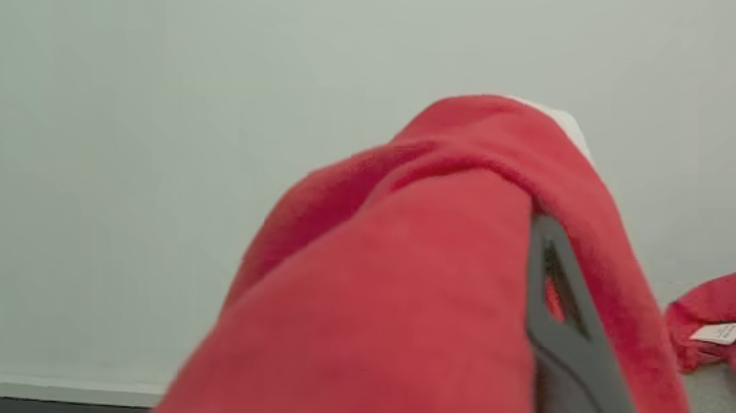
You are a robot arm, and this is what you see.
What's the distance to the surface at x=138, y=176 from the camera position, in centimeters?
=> about 77.7 cm
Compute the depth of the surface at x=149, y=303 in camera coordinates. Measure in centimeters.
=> about 83.8 cm
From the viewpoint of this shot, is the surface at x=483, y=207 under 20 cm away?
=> yes
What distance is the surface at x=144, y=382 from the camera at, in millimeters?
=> about 880 mm
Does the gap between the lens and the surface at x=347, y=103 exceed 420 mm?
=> yes
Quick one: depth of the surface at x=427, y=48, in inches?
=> about 26.0 in
